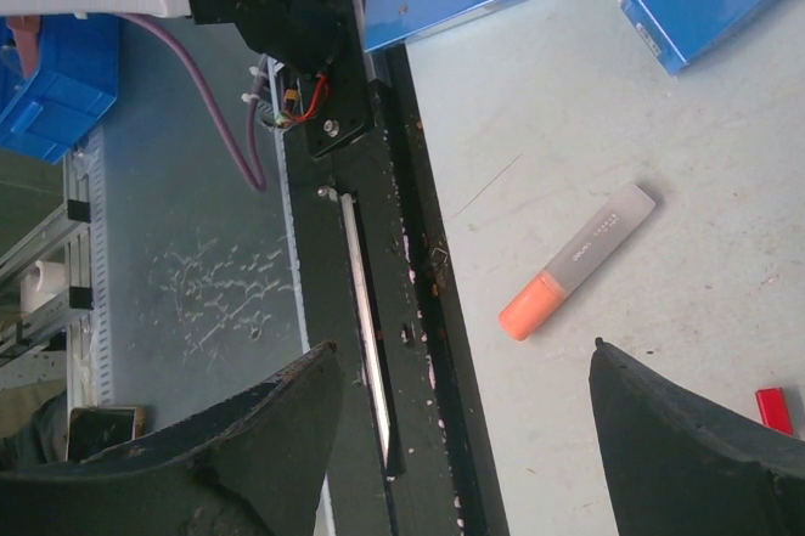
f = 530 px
- Check whether the orange highlighter located at (629, 206) sits less than 30 cm away from the jaw tips. Reply YES or NO.
- YES
- the red-capped marker located at (769, 395) less than 10 cm from the end effector fingertips
Reply YES or NO.
- NO
- you're the gripper. is the blue case located at (680, 24) less than 10 cm from your fingertips? Reply YES or NO.
- NO
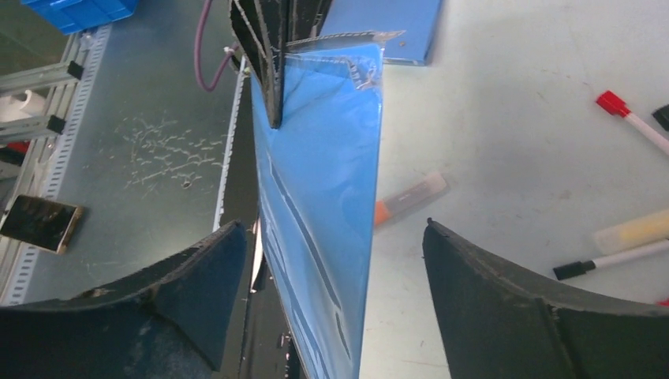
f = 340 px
- Check whether the yellow highlighter located at (642, 230) sits less than 60 cm away from the jaw tips. Reply YES or NO.
- YES
- the orange highlighter located at (433, 185) less than 15 cm from the end effector fingertips
Reply YES or NO.
- NO
- you're the gripper. is the thin blue sheet located at (316, 155) less than 7.3 cm from your fingertips? Reply YES or NO.
- YES
